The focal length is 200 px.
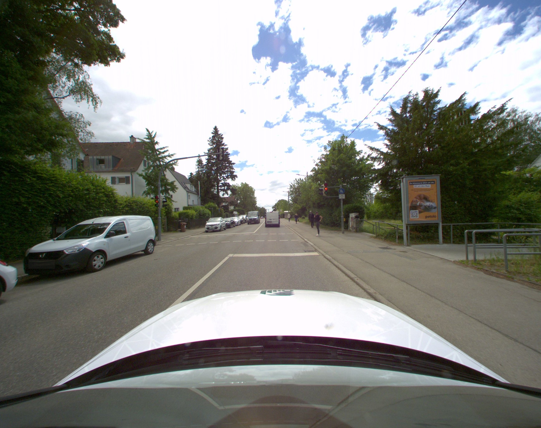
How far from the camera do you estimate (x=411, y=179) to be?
28.1 feet

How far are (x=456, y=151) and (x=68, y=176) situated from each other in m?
17.3

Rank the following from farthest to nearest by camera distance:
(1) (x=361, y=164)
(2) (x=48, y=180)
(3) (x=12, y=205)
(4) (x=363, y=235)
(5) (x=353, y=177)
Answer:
(5) (x=353, y=177) > (1) (x=361, y=164) > (4) (x=363, y=235) > (2) (x=48, y=180) > (3) (x=12, y=205)

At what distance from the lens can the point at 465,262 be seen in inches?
218

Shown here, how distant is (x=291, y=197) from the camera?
61.4 meters

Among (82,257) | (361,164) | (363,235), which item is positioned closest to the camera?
(82,257)

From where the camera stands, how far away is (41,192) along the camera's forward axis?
7.98 metres

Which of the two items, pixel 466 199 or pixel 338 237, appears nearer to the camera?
pixel 466 199

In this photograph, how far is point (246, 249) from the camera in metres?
9.31

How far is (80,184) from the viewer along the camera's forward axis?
9.74 metres

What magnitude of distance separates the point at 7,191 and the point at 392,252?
13717 mm

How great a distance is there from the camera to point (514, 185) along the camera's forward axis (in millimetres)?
22352

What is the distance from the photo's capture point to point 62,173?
369 inches

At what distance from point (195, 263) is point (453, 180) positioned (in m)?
10.8

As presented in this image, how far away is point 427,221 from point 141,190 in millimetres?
28554

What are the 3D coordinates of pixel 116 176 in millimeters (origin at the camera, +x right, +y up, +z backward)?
(-18551, 4226, -23742)

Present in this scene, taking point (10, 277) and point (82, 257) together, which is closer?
point (10, 277)

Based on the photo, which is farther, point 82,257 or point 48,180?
point 48,180

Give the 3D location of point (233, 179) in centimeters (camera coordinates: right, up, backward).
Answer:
(-1117, 906, -5578)

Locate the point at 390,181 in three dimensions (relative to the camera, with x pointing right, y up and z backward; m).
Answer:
(6.43, 1.69, -11.18)

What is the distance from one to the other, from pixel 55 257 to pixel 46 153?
4.38 metres

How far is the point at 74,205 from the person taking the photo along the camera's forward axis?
934 centimetres

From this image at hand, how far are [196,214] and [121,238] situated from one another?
20.0 m
